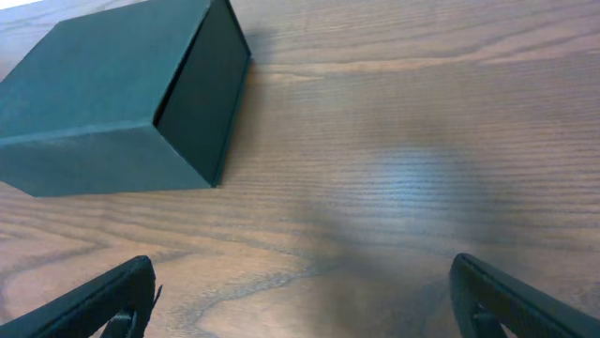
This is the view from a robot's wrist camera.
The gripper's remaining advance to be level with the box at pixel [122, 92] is 144 mm.
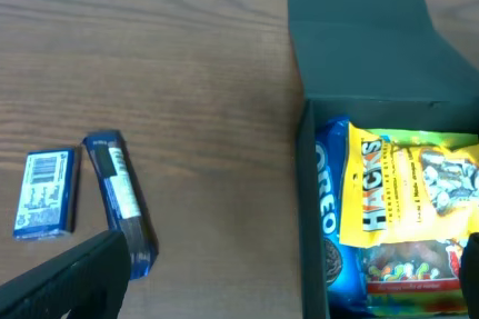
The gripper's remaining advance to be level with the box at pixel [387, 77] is 279 mm.
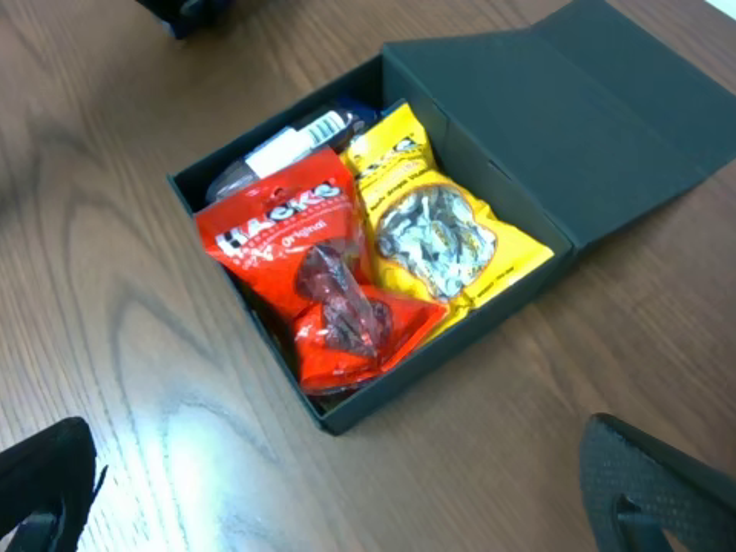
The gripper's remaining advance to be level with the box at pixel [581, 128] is 313 mm.
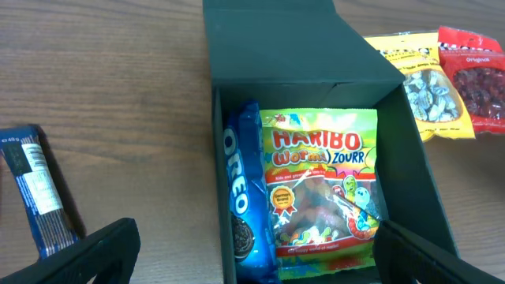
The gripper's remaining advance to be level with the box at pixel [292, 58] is 215 mm.
